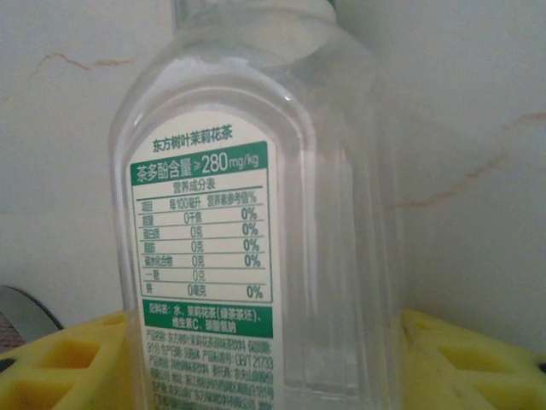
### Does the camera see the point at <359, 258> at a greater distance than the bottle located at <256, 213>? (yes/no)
yes

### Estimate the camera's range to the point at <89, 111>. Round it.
17 cm

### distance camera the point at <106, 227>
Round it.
16 cm

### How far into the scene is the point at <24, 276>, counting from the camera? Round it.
20 cm

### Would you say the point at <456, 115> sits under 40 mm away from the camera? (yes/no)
no

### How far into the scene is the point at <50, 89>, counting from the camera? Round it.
18 cm

